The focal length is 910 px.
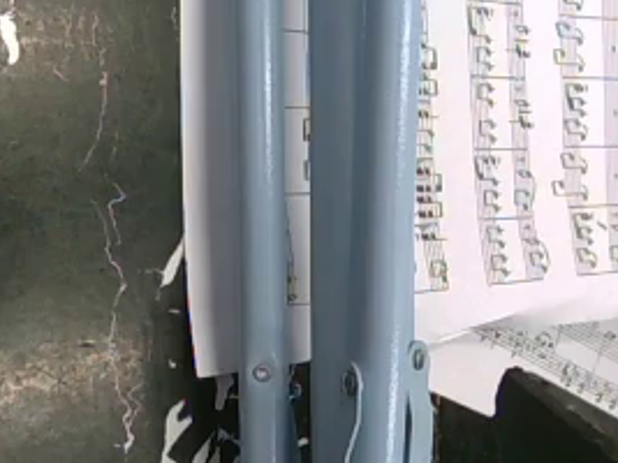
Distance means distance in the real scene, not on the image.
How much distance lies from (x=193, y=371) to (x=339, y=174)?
0.07m

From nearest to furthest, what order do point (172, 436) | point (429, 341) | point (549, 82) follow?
point (172, 436) < point (429, 341) < point (549, 82)

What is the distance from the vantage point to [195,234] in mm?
244

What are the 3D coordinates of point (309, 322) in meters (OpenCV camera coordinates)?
(0.000, 0.026, 0.258)

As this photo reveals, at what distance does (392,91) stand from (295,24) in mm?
55

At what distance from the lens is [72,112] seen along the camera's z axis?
220mm

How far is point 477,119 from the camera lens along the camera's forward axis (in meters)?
0.31

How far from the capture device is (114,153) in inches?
8.96

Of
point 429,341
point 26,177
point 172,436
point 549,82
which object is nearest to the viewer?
point 26,177

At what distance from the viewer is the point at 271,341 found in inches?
9.25

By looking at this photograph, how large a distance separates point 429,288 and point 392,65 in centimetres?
10.1

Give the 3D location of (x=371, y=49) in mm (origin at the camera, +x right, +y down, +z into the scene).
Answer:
(14, -42, 217)

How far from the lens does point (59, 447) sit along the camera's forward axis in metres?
0.22

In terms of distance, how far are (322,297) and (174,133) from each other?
58 millimetres

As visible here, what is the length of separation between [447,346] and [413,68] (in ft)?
0.39

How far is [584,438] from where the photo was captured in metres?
0.11

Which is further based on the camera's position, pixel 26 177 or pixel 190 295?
pixel 190 295

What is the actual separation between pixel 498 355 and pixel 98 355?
15.5cm

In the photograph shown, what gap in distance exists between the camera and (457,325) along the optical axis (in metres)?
0.31

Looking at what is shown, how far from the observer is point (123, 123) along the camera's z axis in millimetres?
229

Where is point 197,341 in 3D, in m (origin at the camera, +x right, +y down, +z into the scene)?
(-0.030, 0.030, 0.246)

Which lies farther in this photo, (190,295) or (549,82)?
(549,82)
